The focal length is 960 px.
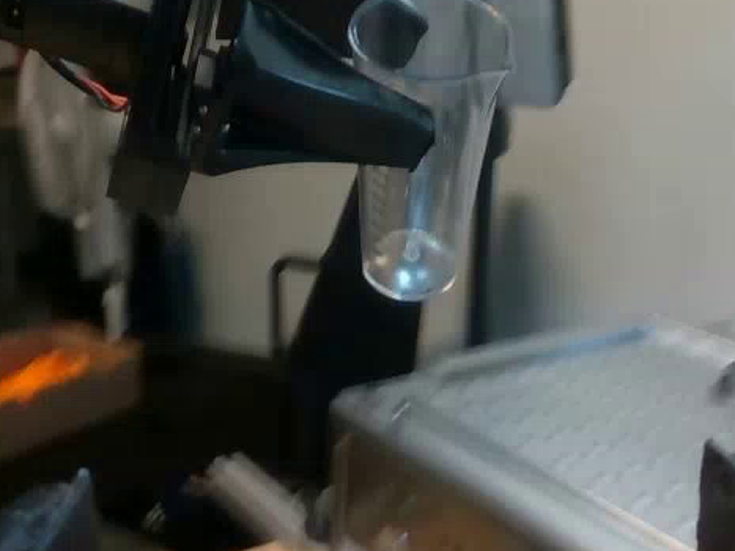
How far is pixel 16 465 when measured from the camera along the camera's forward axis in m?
1.128

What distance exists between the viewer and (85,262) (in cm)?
238.3

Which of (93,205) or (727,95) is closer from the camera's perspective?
(727,95)

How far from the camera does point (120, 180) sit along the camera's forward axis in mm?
288

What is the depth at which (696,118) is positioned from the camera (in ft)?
4.506

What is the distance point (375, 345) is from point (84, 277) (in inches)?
54.30

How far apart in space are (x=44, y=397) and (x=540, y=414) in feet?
2.950

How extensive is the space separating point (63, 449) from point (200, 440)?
16.2cm

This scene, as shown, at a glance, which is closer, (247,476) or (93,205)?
(247,476)

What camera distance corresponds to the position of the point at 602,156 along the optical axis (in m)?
1.522

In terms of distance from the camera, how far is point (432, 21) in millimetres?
349

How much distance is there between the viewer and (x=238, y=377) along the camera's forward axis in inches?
50.47

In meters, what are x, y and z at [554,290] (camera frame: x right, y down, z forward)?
(0.321, 0.026, 1.639)

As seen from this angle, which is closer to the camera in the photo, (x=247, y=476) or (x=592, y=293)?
(x=247, y=476)

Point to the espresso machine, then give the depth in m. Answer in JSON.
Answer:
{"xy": [568, 433], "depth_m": 0.380}

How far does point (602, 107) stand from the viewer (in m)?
1.512

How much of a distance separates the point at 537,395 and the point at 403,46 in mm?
162

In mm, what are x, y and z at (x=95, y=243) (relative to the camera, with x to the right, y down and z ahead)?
(-658, -77, 2363)
